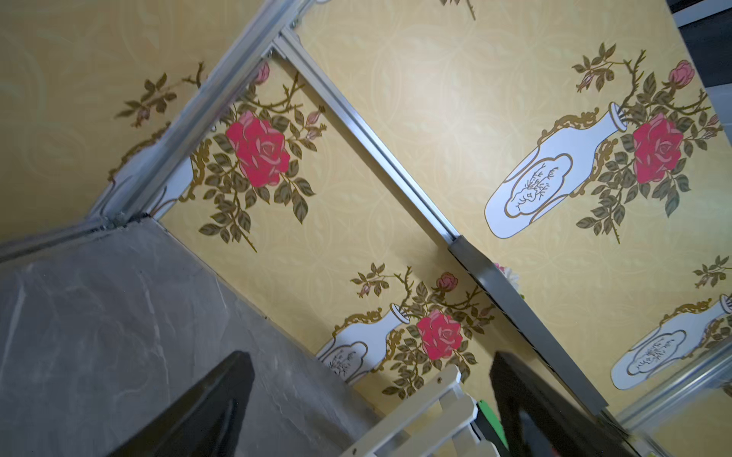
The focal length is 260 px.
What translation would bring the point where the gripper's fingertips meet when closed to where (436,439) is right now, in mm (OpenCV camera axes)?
(66, 146, 149)

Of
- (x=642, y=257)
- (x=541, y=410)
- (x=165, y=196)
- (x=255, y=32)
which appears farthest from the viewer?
(x=642, y=257)

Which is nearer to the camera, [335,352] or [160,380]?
[160,380]

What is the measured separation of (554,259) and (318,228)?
53.5 centimetres

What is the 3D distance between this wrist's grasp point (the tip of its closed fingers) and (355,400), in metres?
0.597

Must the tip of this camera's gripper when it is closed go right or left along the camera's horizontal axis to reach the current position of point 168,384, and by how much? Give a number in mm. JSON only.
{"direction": "left", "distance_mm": 258}

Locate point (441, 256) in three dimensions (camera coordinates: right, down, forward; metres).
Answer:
(0.162, 0.071, 0.563)

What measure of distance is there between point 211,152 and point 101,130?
163mm

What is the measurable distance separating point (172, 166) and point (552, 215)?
76.5 cm

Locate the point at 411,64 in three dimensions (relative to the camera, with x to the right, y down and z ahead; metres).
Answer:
(0.078, -0.263, 0.456)

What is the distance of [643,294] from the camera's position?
1.999 feet

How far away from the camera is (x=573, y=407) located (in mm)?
67

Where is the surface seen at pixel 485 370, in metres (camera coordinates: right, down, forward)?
(0.300, 0.354, 0.647)

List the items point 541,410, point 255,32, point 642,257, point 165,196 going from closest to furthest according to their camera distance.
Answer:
point 541,410, point 255,32, point 165,196, point 642,257

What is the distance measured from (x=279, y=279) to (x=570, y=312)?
691 millimetres

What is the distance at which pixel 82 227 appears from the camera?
1.335 feet

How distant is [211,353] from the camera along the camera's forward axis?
399mm

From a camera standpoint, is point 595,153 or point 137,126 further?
point 595,153

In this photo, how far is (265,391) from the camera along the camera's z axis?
428 millimetres

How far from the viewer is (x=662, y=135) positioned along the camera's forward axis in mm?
518

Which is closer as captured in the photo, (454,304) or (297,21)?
(297,21)

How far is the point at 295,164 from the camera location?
1.624 ft

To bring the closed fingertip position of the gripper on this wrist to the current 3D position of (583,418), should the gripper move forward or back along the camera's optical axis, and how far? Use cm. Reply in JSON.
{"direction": "back", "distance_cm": 3.1}

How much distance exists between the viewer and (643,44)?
47.3 centimetres

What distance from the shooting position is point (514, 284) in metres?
0.427

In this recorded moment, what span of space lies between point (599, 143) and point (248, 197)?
714 millimetres

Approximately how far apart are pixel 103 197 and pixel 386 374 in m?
0.664
